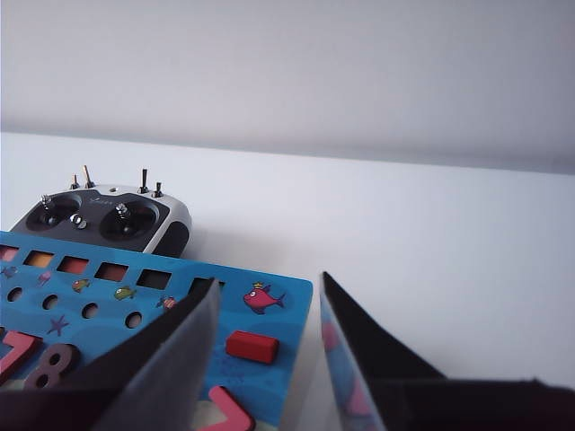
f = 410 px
Would you say the surface at (92, 355) is behind the grey radio controller, depth-wise, from the camera's view? If it isn't there, say unknown. -> No.
